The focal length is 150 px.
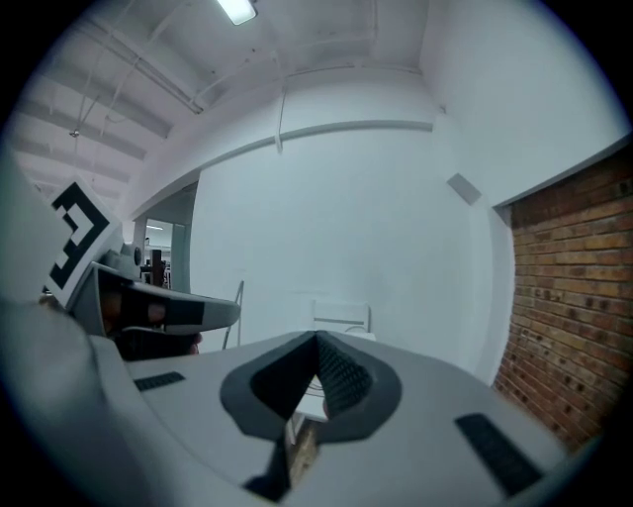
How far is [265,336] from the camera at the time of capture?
991 mm

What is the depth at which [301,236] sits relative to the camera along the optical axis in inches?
37.96

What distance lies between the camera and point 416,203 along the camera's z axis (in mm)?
809

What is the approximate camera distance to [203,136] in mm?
1259

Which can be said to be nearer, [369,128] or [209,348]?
[369,128]

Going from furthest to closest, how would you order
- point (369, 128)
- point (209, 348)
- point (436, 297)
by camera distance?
point (209, 348) → point (369, 128) → point (436, 297)

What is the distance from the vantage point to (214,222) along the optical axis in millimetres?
1158

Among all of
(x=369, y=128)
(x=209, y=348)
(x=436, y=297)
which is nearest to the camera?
(x=436, y=297)

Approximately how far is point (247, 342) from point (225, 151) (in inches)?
67.96

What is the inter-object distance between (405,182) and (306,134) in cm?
84.0

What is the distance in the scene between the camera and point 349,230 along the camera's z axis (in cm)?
89.6

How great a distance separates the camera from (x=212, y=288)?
112.7 centimetres

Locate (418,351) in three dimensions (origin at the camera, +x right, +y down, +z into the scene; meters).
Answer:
(0.647, 0.616, 0.749)

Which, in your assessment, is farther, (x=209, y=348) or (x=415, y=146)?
(x=209, y=348)

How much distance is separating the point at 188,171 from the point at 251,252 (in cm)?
136.6

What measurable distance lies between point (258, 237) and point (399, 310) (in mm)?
1050

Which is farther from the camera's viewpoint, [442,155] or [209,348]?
[209,348]

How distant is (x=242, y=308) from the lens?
1045mm

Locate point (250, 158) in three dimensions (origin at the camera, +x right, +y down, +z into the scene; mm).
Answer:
(-580, -831, 1106)

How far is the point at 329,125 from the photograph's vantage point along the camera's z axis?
36.23 inches

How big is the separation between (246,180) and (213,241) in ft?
1.947

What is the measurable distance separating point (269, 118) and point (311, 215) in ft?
3.477

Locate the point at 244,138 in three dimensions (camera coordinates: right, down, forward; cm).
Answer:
(-66.7, -106.8, 108.6)
